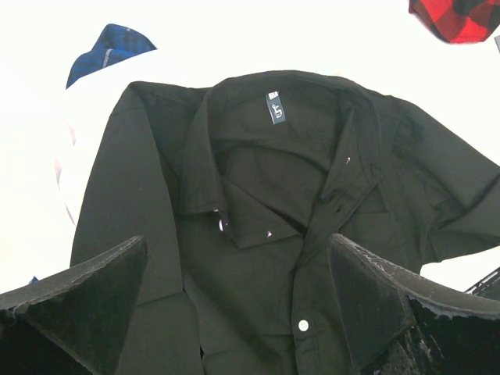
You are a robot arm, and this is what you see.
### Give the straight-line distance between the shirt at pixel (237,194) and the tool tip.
17.4 cm

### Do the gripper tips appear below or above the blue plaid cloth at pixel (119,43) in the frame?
below

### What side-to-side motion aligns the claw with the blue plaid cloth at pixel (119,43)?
15.5 cm left

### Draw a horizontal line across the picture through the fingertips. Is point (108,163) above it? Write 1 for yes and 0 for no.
1

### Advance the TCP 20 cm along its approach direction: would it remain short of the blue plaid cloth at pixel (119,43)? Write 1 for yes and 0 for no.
1

